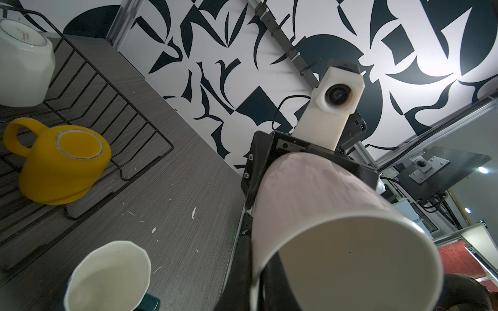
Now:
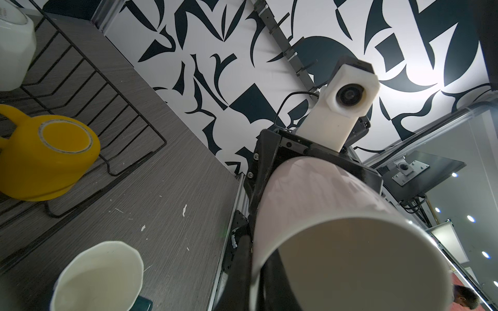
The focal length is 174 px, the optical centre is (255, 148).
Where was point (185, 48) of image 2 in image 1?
[191, 57]
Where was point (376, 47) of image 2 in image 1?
[382, 40]
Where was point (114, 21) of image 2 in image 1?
[126, 37]
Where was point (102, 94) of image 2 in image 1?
[114, 105]
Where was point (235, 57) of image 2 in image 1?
[239, 62]
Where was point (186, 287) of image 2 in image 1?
[195, 288]
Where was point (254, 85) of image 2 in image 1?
[258, 87]
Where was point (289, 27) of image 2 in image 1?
[290, 28]
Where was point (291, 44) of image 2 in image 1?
[293, 45]
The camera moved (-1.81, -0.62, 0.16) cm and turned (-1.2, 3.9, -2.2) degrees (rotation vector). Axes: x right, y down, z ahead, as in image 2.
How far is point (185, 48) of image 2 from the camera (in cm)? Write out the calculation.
Match in image 1: (191, 57)
Lens distortion: small, but non-square pixels can throw off triangulation
Depth ~ 62.1 cm
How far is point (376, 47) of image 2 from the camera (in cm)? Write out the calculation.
Match in image 1: (382, 40)
Lens distortion: small, but non-square pixels can throw off triangulation
Depth ~ 57.0 cm
